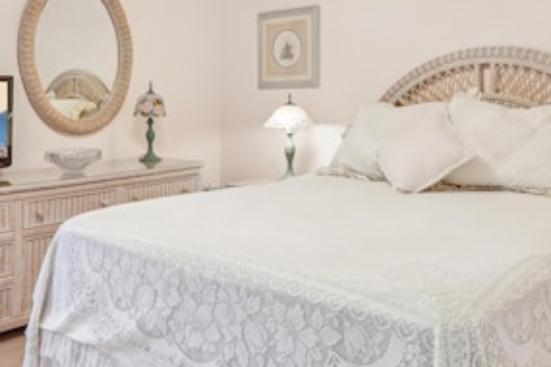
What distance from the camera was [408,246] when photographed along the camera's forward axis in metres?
1.75

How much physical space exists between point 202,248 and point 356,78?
245 centimetres

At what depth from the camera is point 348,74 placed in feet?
12.9

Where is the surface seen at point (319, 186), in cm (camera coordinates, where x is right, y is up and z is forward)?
(21, 0, 284)

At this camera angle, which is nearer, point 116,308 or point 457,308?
point 457,308

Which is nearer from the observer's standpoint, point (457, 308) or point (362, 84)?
point (457, 308)

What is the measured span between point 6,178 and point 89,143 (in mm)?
795

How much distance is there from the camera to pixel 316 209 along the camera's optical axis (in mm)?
2284

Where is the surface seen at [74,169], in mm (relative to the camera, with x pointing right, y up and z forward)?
(-1165, 94, 3413)

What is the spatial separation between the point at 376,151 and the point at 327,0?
56.6 inches

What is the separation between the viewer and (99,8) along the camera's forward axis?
3843 mm

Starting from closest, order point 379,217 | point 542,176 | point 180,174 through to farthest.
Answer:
point 379,217 → point 542,176 → point 180,174

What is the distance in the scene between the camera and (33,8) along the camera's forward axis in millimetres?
3478

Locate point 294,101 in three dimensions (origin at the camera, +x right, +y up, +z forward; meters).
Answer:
(0.14, 0.60, 4.23)

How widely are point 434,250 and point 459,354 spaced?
503 millimetres

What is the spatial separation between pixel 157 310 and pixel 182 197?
75 cm

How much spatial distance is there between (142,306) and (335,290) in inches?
26.7

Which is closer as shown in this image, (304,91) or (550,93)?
(550,93)

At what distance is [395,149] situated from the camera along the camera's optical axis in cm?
284

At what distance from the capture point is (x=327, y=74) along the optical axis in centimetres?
403

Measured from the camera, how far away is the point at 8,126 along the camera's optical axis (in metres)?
3.26

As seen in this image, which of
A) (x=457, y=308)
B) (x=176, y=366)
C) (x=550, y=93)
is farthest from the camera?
(x=550, y=93)

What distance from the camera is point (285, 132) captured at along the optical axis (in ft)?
14.1
